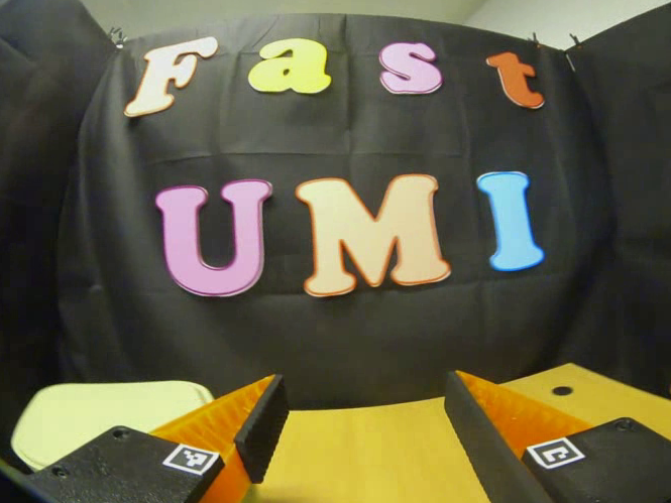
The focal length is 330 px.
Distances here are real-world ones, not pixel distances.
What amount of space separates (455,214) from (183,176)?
67.9 centimetres

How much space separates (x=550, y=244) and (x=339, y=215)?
21.77 inches

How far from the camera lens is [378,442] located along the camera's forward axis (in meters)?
0.521

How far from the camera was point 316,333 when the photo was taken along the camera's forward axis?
0.710 m

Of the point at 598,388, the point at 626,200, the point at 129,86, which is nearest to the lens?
the point at 598,388

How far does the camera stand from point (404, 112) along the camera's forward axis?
2.445ft

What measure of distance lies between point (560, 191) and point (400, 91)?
21.39 inches

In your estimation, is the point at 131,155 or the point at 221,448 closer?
the point at 221,448

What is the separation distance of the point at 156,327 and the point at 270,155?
56.2cm

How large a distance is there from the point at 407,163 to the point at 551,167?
417mm

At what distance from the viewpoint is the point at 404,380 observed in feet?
2.345

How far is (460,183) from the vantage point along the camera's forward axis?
28.52 inches

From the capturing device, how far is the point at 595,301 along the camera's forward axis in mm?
686

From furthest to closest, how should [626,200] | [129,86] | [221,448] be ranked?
[129,86]
[626,200]
[221,448]

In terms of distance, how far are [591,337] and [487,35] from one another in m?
1.162

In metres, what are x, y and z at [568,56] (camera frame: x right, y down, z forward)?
(0.832, -0.803, 0.708)

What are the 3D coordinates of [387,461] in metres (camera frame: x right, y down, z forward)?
(0.081, 0.430, 0.449)

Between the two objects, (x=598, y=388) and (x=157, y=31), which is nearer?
(x=598, y=388)

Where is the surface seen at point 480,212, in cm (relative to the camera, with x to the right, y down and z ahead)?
(35.3, -10.7, 71.4)

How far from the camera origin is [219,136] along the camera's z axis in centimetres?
72.2

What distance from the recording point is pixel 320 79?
750 mm

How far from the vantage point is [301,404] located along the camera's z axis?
0.710 meters
